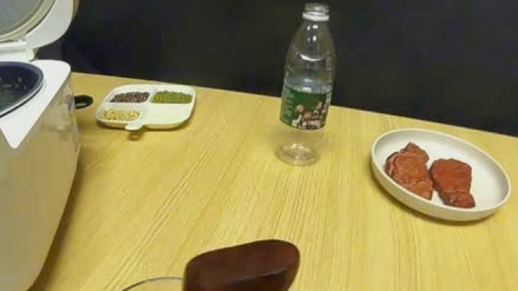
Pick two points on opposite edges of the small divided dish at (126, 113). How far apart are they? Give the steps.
Real span ≈ 16.8 cm
Edges: (98, 107), (194, 107)
Span in pixels = 194 − 98 = 96 px
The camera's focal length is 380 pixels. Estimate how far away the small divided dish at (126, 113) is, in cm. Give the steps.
Distance from the camera = focal length × real span / span in pixels = 380 × 16.8 / 96 = 66.5 cm
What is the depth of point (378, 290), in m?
0.30
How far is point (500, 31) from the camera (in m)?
0.52
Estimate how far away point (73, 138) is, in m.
0.41
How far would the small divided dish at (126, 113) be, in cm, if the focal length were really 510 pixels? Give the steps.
Distance from the camera = focal length × real span / span in pixels = 510 × 16.8 / 96 = 89.2 cm
